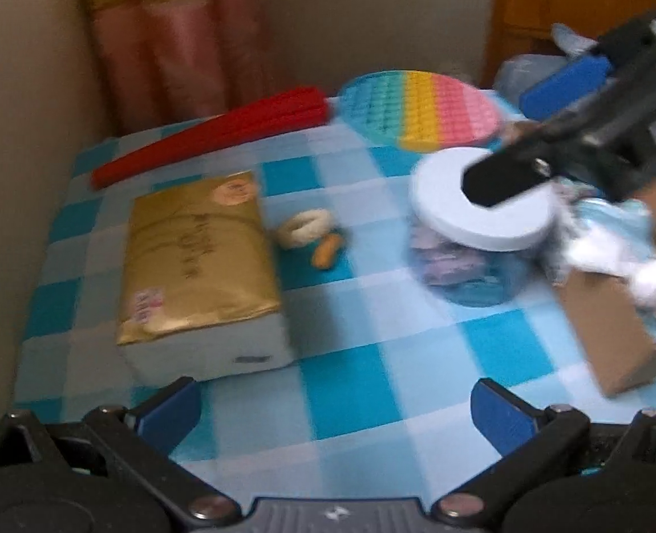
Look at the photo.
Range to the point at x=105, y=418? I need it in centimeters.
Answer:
Roughly 8.3 centimeters from the viewpoint.
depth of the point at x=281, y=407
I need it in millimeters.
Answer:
The camera is 236 millimeters from the point at x=281, y=407.
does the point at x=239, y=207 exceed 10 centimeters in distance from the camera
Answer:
Yes
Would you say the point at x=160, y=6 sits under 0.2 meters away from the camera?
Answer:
No
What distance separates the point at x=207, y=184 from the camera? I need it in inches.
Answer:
Close to 11.1 inches.
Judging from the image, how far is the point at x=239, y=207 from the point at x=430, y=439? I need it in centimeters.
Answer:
About 18.1 centimeters apart.
